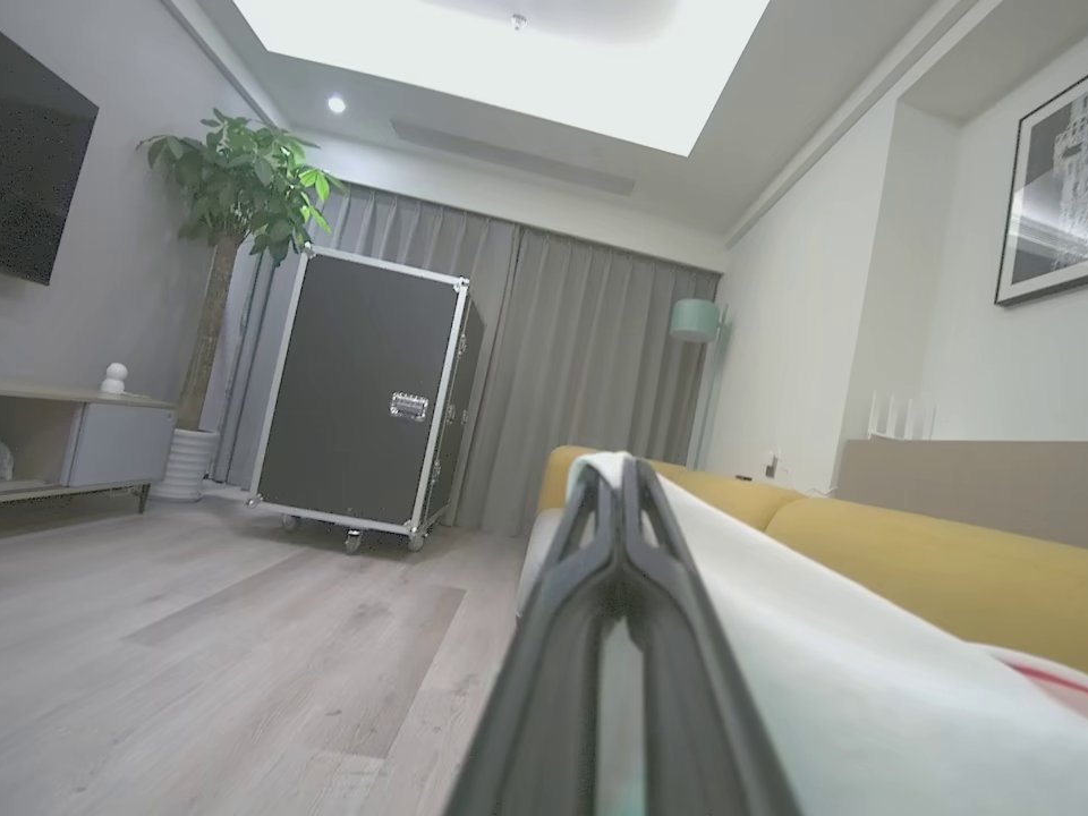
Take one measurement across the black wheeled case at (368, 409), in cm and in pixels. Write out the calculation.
Actual size ≈ 117.3 cm
Endpoints: (343, 527), (399, 265)
Size in pixels = √((399 − 343)² + (527 − 265)²) = 268 px
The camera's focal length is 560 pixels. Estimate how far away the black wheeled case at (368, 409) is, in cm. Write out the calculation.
Depth = focal length × actual size ÷ size in pixels = 560 × 117.3 ÷ 268 = 245.1 cm
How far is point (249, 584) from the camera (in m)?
1.822
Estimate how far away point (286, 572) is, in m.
2.002
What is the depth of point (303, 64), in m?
2.839
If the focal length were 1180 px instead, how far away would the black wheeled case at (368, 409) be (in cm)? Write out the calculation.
Depth = focal length × actual size ÷ size in pixels = 1180 × 117.3 ÷ 268 = 516.5 cm
